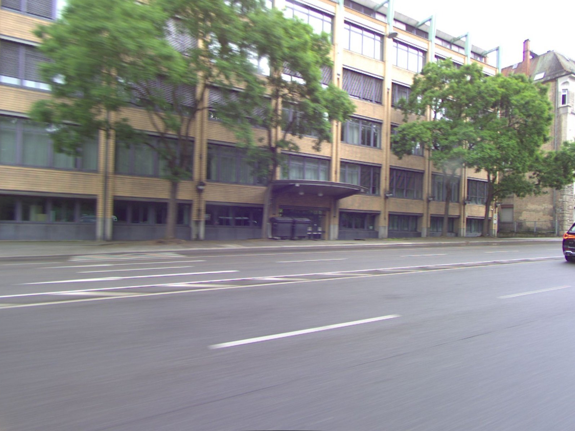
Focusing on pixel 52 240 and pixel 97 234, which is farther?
pixel 97 234

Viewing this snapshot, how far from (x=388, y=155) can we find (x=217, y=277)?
29.2 meters

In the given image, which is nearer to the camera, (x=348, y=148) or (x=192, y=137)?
(x=192, y=137)

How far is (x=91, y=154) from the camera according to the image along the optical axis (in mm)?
22350

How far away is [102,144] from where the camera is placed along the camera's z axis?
866 inches

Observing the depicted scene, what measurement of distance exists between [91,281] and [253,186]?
20.0 m

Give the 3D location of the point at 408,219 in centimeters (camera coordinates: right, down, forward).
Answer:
(1247, 37, 3661)

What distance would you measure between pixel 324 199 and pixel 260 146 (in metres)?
9.44

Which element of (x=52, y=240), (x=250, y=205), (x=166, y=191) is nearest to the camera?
(x=52, y=240)

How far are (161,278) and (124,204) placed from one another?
23310 mm

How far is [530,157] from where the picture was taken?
1266 inches

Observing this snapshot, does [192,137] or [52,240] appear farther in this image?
[192,137]

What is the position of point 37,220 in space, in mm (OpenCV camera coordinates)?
(-14943, 303, 21058)

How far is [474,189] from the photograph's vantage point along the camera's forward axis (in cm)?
4124

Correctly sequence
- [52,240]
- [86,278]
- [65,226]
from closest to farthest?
[86,278]
[52,240]
[65,226]

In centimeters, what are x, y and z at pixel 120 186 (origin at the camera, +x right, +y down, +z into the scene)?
(-1063, -180, 2253)

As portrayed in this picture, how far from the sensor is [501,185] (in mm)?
32396

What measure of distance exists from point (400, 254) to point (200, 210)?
15.2m

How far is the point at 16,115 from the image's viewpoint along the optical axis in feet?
65.8

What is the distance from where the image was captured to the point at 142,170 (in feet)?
77.7

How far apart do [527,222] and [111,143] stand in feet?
154

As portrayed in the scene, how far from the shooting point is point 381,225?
3350 cm

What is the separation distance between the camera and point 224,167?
26662mm
